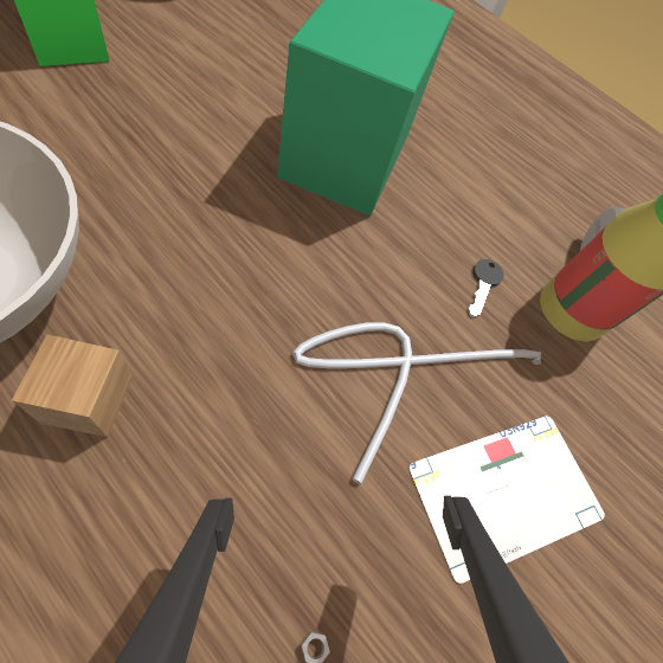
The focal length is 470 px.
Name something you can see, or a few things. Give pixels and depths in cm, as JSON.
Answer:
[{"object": "box", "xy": [355, 94], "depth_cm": 23.0}, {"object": "key", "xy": [484, 283], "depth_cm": 28.1}, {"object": "cube", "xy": [75, 386], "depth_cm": 18.6}, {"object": "card", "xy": [509, 490], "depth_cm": 22.6}, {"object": "bottle", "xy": [609, 275], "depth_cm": 23.4}, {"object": "nut", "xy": [322, 654], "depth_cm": 18.0}]

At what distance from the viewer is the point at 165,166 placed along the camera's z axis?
0.935 feet

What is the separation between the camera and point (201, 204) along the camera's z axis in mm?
276

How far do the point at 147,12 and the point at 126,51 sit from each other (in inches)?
2.00

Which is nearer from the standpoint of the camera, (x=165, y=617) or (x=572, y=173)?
(x=165, y=617)

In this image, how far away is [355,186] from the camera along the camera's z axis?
0.28 m

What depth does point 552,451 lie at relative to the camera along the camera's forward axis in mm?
239

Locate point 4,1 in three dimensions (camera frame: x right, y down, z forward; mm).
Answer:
(-231, -233, 330)

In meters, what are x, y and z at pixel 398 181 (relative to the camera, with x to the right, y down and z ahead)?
(0.045, -0.100, 0.313)

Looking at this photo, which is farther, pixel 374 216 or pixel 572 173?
pixel 572 173

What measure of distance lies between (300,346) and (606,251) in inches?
6.30

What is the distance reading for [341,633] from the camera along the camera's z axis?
187 mm

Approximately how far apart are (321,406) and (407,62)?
6.84 inches

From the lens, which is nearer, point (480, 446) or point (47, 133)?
point (480, 446)

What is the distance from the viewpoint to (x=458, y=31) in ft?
1.36

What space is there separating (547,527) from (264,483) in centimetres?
13.4

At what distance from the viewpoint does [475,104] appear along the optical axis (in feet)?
1.21

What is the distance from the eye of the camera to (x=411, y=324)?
26.2 cm
